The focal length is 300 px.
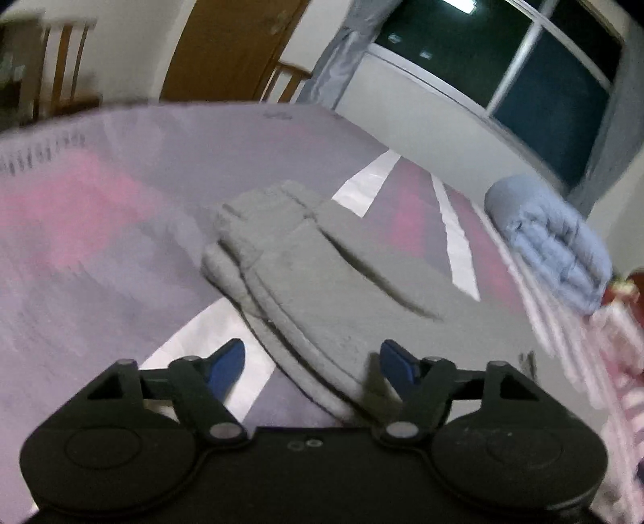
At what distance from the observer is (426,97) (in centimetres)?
139.2

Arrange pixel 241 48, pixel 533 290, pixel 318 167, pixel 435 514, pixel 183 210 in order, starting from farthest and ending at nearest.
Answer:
pixel 241 48 > pixel 533 290 > pixel 318 167 > pixel 183 210 > pixel 435 514

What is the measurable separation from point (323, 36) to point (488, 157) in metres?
1.179

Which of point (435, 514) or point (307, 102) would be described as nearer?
point (435, 514)

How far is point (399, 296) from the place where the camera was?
9.01 inches

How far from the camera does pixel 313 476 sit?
47 millimetres

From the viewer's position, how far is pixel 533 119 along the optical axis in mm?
1270

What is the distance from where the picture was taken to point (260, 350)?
0.543ft

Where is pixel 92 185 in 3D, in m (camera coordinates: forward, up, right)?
(0.191, 0.075, -0.188)

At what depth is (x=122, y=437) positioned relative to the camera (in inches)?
1.89

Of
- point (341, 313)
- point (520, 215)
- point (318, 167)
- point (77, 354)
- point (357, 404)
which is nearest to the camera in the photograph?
point (77, 354)

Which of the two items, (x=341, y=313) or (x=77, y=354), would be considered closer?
(x=77, y=354)

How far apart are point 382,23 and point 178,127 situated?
1.567m

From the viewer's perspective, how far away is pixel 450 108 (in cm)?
138.4

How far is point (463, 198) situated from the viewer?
3.433 ft

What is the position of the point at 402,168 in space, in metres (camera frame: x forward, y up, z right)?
(0.884, 0.337, 0.271)

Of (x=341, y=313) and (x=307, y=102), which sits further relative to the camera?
(x=307, y=102)

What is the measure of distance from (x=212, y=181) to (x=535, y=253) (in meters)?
0.935

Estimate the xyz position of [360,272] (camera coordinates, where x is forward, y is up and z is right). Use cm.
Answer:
(22.7, 0.2, 3.3)

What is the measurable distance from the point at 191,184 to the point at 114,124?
160 millimetres

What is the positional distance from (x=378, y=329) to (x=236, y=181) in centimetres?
21.7

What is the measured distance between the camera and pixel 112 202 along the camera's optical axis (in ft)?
0.624

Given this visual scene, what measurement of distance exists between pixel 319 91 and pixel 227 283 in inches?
61.54
